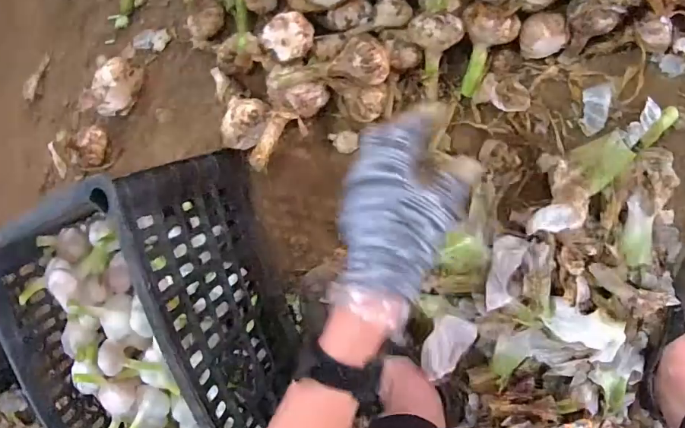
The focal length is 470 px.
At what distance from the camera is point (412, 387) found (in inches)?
18.27

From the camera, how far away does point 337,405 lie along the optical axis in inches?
12.16

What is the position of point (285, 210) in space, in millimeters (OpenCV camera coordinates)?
(-66, -4, 539)

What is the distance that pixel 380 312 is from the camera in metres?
0.294

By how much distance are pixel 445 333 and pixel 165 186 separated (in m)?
0.316

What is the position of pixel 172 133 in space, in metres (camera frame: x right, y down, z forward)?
(-0.224, -0.103, 0.570)

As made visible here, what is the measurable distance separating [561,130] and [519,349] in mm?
246

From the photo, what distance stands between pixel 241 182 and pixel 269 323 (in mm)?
167

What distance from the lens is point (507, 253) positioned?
0.449m

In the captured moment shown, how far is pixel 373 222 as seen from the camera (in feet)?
1.001

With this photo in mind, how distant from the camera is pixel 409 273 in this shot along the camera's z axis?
0.974ft

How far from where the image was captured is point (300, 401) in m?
0.299

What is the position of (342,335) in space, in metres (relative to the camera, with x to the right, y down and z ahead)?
(-0.002, 0.079, 0.302)

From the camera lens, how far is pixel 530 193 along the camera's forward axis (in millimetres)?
468

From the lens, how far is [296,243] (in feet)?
1.810
